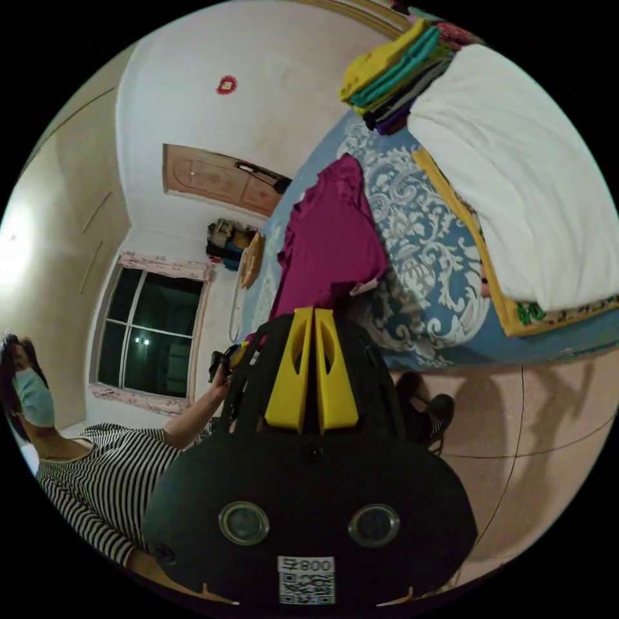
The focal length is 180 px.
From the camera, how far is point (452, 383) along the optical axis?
0.785 m

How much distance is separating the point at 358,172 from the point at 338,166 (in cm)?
17.2

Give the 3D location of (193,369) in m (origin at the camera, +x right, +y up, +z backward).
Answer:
(-2.928, -1.306, -3.830)

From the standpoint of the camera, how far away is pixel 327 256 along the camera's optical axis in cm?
65.5

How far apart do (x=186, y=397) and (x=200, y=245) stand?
419.7 cm

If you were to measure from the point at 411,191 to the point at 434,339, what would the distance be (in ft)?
1.203

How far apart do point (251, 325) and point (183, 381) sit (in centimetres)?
394.4

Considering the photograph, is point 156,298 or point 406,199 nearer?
point 406,199

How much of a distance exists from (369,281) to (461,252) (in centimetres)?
21.8

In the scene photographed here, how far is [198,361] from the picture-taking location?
392.9 cm

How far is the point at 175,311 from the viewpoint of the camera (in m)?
4.128

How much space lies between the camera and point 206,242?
4.449 metres

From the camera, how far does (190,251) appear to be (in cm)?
432.2

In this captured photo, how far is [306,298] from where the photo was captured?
743mm

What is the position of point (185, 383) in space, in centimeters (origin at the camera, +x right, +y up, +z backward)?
(-326.3, -175.1, -384.5)

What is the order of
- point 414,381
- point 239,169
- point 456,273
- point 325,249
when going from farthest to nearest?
1. point 239,169
2. point 414,381
3. point 325,249
4. point 456,273

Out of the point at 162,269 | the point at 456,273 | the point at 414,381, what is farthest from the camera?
the point at 162,269

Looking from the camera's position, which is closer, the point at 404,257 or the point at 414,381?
the point at 404,257

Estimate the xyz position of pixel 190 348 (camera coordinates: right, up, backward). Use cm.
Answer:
(-319.2, -84.8, -413.9)

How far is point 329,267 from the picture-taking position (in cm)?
63.1

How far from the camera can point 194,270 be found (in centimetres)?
421.2

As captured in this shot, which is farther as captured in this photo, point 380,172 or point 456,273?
point 380,172

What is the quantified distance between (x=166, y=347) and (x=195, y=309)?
4.265 feet
